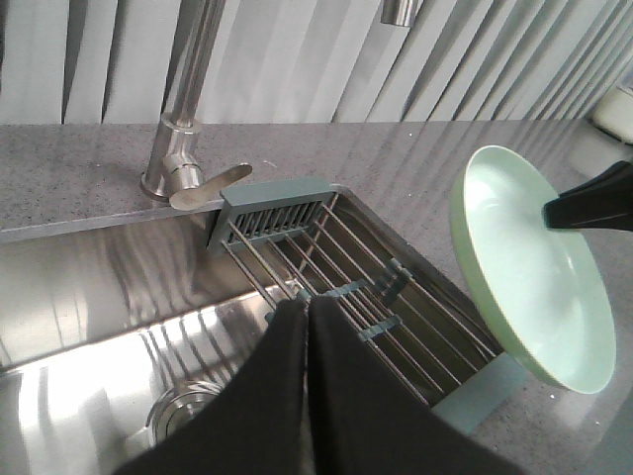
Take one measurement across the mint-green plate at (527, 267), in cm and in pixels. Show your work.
Real size ≈ 21.4 cm
Edge pixels: (472, 156), (591, 393)
Apparent size = √((591 − 472)² + (393 − 156)²) = 265 px
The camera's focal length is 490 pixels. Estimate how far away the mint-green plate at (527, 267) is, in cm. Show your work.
Distance from the camera = focal length × real size ÷ apparent size = 490 × 21.4 ÷ 265 = 39.6 cm
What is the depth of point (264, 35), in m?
0.70
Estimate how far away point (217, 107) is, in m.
0.74
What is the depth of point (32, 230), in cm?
45.4
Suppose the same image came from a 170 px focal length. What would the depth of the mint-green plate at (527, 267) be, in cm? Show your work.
Distance from the camera = focal length × real size ÷ apparent size = 170 × 21.4 ÷ 265 = 13.7 cm
